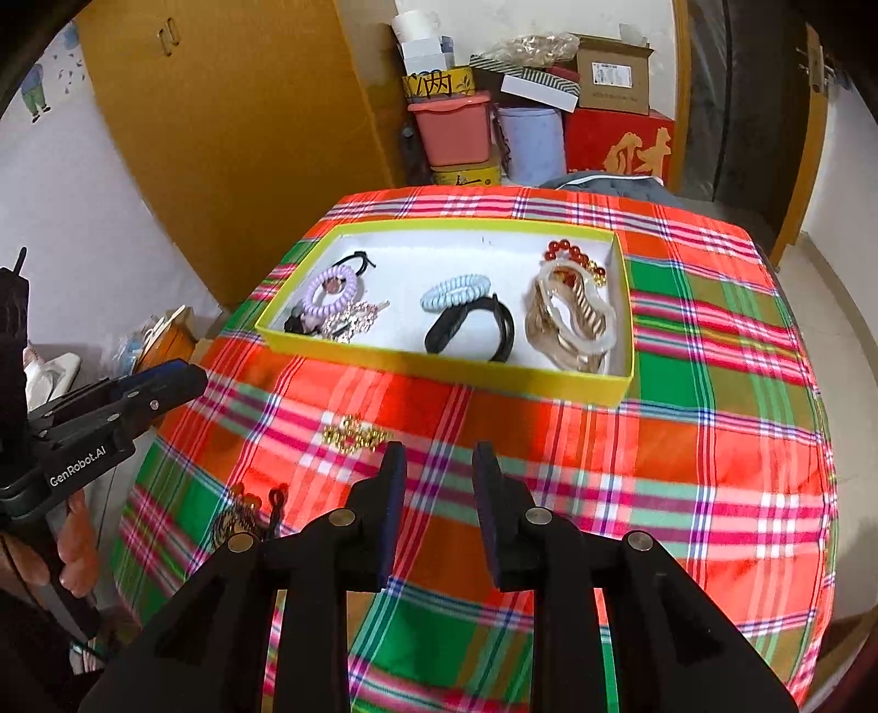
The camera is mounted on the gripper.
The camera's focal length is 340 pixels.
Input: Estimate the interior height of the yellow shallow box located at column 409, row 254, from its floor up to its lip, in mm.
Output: 29
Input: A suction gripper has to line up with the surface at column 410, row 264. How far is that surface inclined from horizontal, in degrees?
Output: 0
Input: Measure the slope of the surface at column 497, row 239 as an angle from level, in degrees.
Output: 77
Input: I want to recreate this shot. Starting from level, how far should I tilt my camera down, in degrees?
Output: 51
